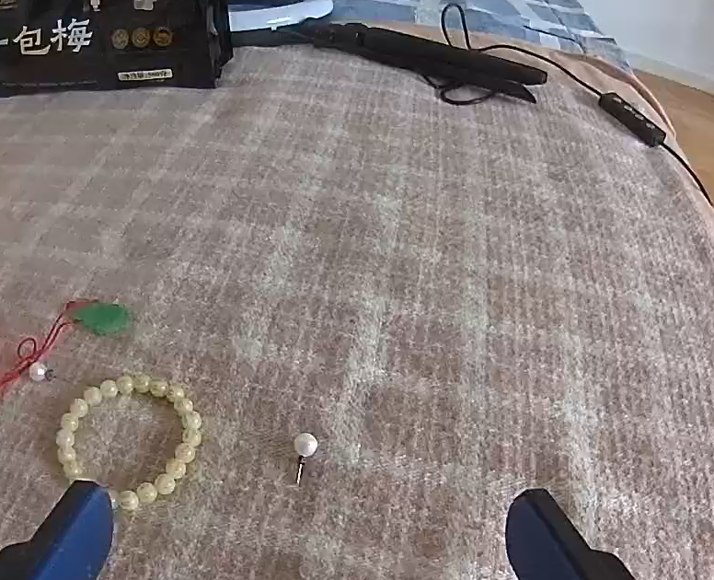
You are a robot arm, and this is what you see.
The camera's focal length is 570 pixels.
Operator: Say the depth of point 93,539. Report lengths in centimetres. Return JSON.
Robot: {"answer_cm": 9.3}
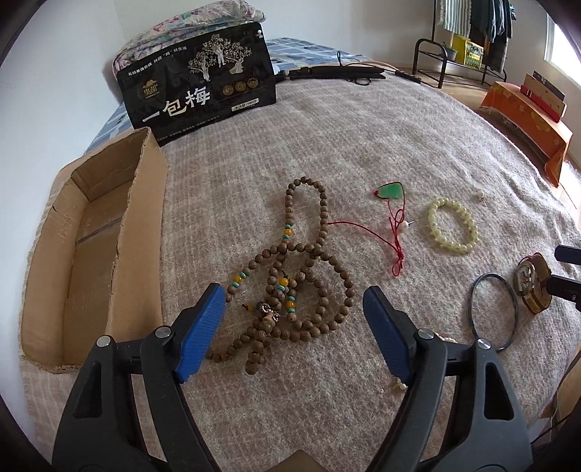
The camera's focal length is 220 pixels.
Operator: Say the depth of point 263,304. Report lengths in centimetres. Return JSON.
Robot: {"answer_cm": 14.2}
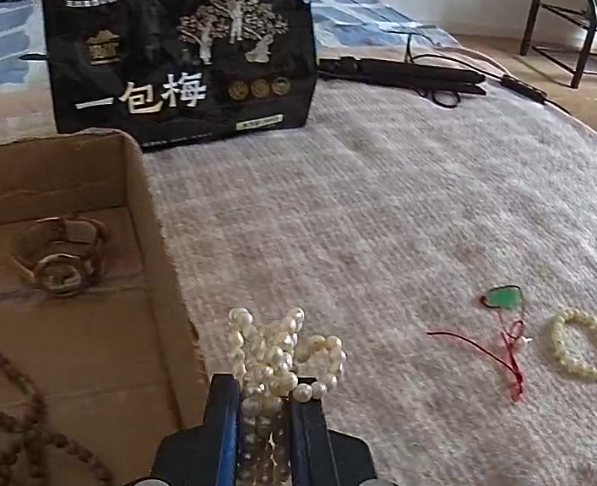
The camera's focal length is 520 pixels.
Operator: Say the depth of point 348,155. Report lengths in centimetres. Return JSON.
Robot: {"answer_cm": 46.2}
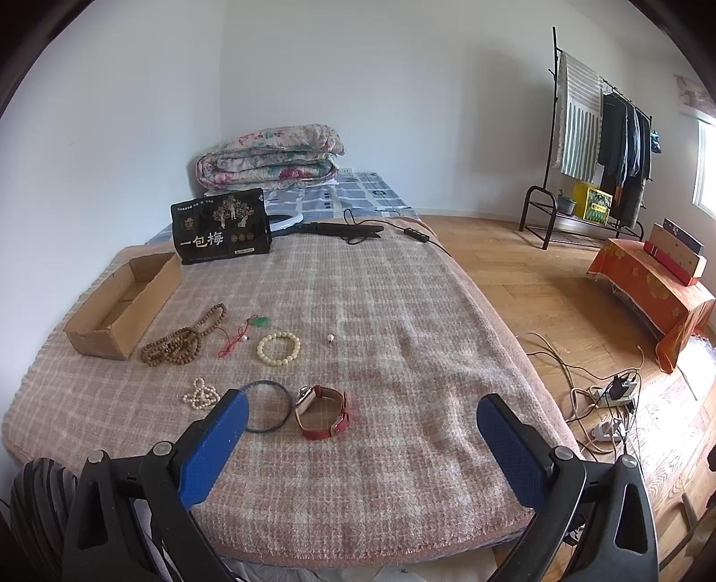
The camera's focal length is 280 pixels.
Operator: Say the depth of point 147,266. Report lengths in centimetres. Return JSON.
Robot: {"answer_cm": 48.2}
